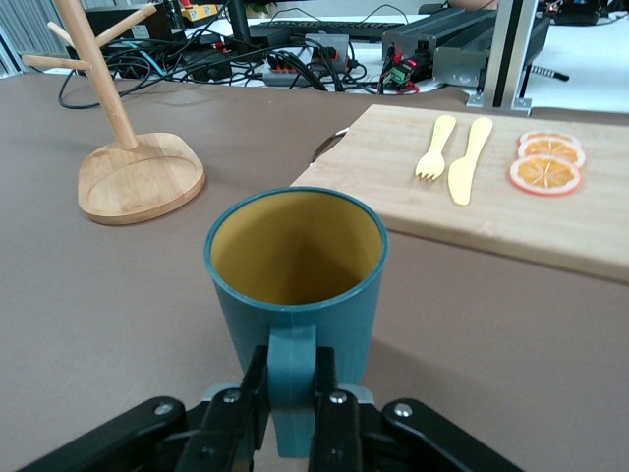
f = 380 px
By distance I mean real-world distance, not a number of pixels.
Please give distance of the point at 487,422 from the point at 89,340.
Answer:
264 mm
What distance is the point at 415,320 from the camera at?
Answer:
257 mm
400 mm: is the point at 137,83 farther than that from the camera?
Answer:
yes
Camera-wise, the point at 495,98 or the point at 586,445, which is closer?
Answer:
the point at 586,445
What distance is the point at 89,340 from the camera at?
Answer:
270 mm
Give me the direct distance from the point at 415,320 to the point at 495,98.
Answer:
377 mm
